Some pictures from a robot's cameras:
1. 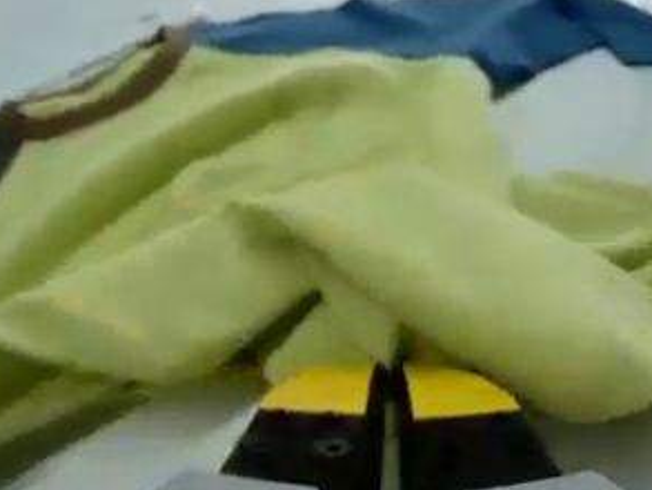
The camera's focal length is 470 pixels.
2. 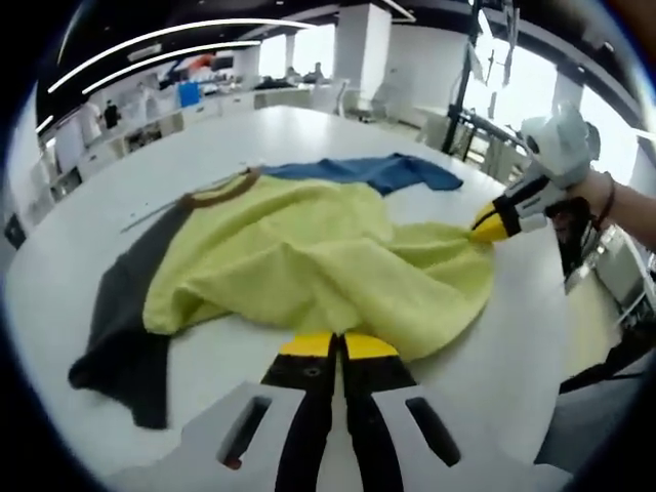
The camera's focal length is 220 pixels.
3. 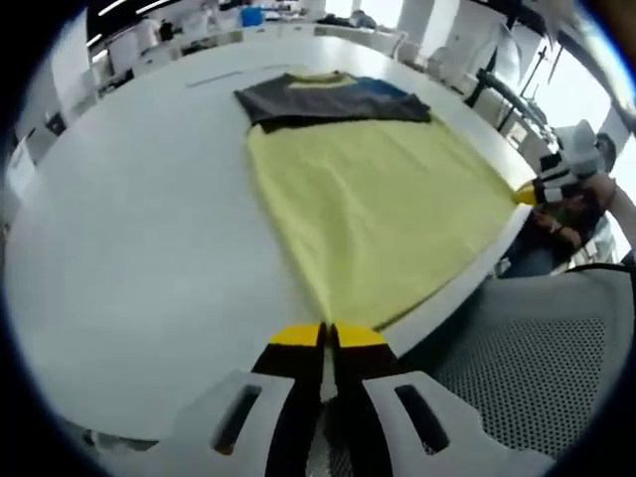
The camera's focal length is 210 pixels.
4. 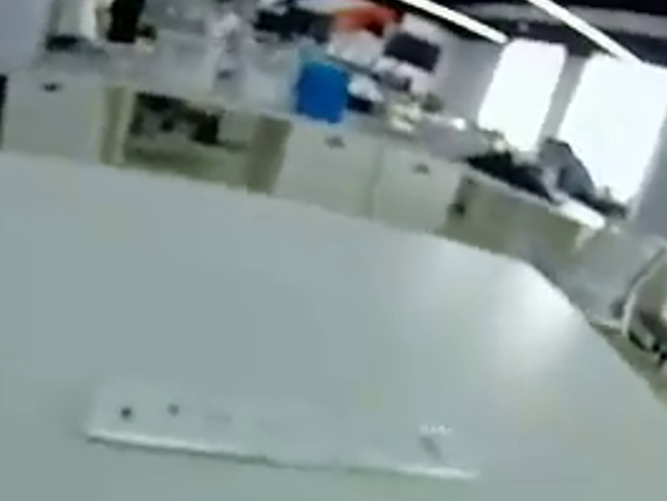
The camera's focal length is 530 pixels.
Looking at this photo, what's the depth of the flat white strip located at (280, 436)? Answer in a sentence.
The camera's distance to the flat white strip located at (280, 436) comes out to 34.4cm.

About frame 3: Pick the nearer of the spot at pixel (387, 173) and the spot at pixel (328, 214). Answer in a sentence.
Depth-wise, of the spot at pixel (387, 173) and the spot at pixel (328, 214), the nearer is the spot at pixel (328, 214).

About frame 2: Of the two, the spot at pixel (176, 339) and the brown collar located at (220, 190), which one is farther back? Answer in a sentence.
Of the spot at pixel (176, 339) and the brown collar located at (220, 190), the one sitting further away is the brown collar located at (220, 190).

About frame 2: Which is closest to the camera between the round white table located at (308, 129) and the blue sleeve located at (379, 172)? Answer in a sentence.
Measured from the camera, the closer of the round white table located at (308, 129) and the blue sleeve located at (379, 172) is the blue sleeve.

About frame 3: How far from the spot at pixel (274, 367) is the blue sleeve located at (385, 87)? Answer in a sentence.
The estimated distance from the spot at pixel (274, 367) to the blue sleeve located at (385, 87) is 46.4cm.

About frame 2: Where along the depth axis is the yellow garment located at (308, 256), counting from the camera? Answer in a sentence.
The range from the camera to the yellow garment located at (308, 256) is 13.7cm.

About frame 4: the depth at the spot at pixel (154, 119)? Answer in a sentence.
The range from the camera to the spot at pixel (154, 119) is 423.6cm.

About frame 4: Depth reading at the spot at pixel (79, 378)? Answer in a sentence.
The distance between the lens and the spot at pixel (79, 378) is 33.0cm.

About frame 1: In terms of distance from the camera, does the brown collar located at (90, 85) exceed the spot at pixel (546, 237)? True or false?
True

